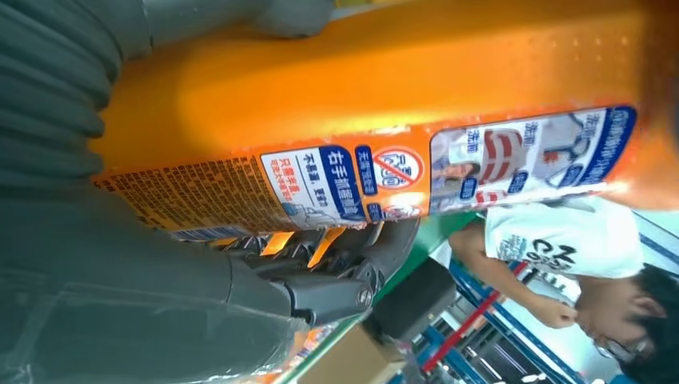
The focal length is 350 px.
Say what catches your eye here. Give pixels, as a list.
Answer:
- printed label (417, 172)

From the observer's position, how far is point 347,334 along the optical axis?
829 millimetres
